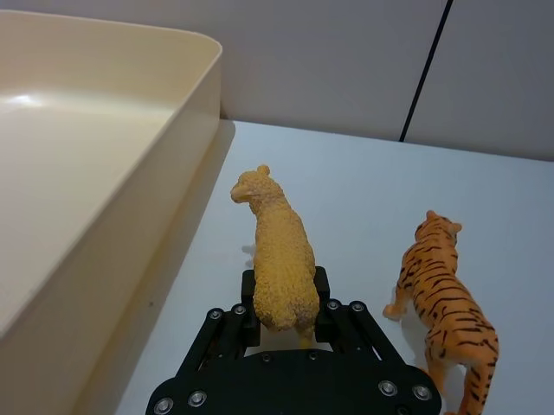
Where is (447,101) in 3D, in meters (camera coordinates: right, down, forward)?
(0.166, -0.105, 0.333)

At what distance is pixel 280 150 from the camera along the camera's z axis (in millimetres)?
324

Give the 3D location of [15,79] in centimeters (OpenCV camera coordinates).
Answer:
(-26.4, -12.9, 33.7)

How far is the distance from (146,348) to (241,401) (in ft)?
0.330

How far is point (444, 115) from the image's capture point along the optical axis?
342 mm

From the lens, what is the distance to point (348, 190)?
11.50 inches

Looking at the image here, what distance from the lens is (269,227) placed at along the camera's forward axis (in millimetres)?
170

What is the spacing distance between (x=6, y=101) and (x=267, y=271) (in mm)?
351

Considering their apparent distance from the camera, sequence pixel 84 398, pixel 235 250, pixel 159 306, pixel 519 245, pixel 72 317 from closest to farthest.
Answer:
1. pixel 72 317
2. pixel 84 398
3. pixel 159 306
4. pixel 235 250
5. pixel 519 245

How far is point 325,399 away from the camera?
3.87 inches

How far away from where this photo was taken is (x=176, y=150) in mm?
208

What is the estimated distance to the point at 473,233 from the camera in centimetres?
27.0

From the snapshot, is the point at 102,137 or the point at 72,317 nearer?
the point at 72,317

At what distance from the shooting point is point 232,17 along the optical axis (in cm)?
30.6

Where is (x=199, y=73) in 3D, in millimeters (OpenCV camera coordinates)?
(-76, -128, 325)

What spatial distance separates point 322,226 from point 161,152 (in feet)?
0.422

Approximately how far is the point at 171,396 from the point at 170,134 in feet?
0.452

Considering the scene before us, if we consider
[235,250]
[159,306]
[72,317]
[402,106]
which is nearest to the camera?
[72,317]

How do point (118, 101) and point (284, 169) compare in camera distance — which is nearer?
point (284, 169)

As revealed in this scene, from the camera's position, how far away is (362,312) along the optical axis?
0.147 metres

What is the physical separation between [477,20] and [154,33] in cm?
28.6

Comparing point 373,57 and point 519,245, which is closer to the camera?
point 519,245

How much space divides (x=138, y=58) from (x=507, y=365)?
377mm
